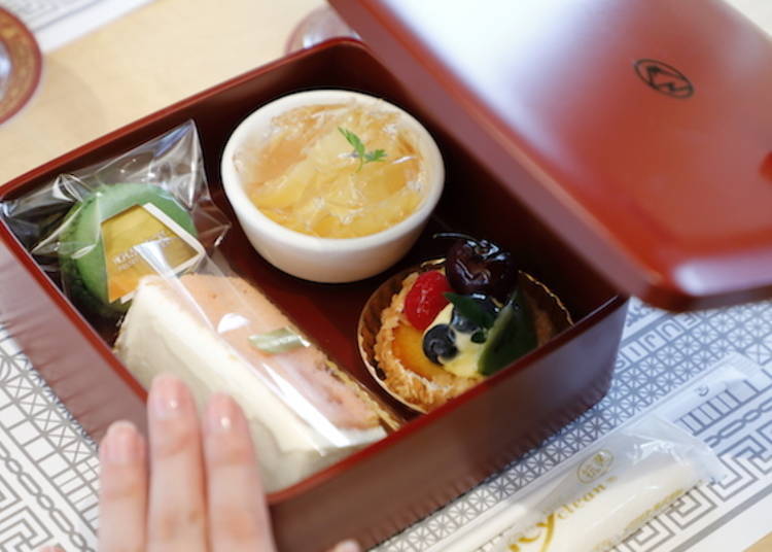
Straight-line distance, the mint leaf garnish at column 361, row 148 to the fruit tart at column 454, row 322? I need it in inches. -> Straight line: 3.0 in.
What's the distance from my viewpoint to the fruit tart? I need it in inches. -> About 20.7 in from the camera.
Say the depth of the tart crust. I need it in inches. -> It's 21.0 in away.
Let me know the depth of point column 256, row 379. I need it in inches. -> Roughly 19.7 in.
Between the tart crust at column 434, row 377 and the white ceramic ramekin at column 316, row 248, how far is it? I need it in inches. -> Roughly 2.4 in in a straight line.
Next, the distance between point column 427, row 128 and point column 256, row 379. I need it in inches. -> Straight line: 5.4 in.
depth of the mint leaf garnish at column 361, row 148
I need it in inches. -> I'd estimate 22.2 in.
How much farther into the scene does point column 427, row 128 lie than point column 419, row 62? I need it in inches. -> 4.8 in.
